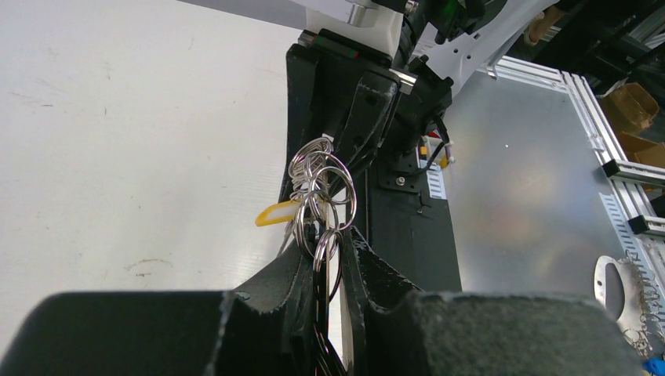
In camera coordinates, the point at column 310, row 243 has a depth of 0.119 metres.
The point at column 458, row 263 appears at a camera distance of 0.484 metres.
The point at column 310, row 243 and the point at column 62, row 193 sit about 0.416 metres from each other.
